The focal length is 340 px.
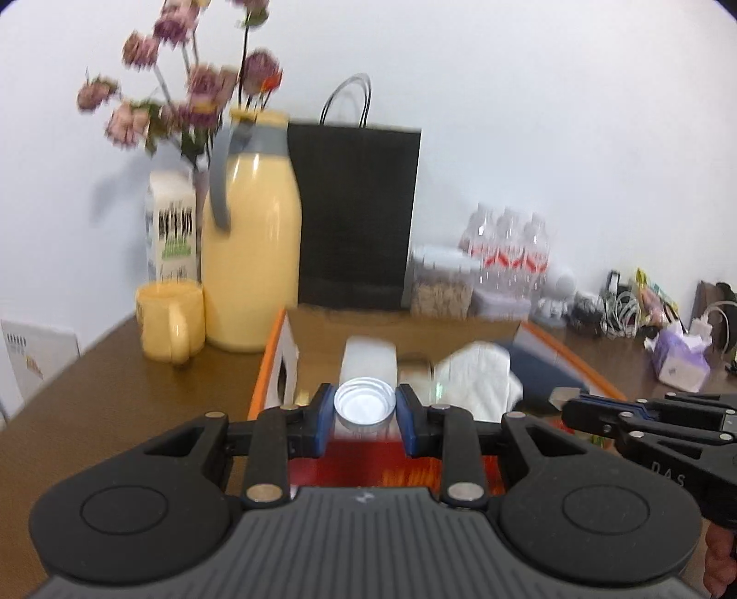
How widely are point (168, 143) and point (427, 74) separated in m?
0.540

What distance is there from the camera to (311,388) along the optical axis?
37.5 cm

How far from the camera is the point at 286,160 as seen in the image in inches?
16.35

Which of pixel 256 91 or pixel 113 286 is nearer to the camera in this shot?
pixel 256 91

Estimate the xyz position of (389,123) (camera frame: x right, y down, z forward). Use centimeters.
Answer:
(4.4, -35.2, 58.9)

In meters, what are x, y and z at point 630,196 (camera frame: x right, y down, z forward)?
(0.674, -0.284, 0.652)

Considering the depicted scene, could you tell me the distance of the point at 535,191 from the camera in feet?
2.115

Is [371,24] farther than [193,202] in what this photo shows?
Yes

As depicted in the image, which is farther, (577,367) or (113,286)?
(113,286)

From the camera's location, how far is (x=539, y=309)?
0.696 metres

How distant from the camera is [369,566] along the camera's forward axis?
41 millimetres

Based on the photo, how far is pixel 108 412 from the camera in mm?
265

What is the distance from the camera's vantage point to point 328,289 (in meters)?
0.568

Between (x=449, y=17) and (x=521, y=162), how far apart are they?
0.354 metres

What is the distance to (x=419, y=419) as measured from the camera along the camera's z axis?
0.106 meters

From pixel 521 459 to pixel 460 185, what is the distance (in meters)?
0.647

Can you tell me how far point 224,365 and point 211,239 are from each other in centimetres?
15.7

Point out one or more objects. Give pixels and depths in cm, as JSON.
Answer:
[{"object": "wooden table", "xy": [115, 383], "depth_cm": 31.3}, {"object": "black paper bag", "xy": [357, 217], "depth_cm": 53.8}, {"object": "red cardboard box", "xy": [272, 355], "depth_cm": 28.6}, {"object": "food jar", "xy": [442, 288], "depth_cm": 56.0}, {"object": "yellow thermos", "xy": [251, 258], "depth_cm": 40.3}, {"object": "yellow mug", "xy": [171, 320], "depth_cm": 34.5}]
